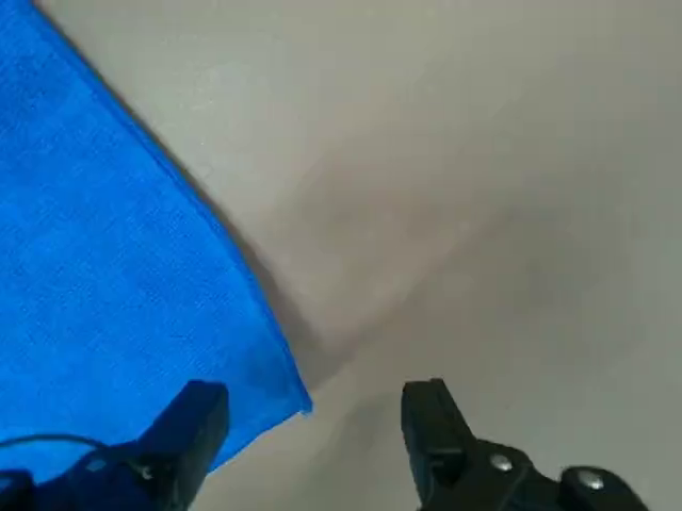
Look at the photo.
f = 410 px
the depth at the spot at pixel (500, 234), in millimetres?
176

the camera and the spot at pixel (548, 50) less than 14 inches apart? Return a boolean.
true

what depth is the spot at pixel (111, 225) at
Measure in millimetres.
171

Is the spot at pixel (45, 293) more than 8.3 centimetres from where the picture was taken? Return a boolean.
true

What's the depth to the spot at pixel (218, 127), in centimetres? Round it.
17

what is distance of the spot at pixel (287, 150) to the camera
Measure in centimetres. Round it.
17

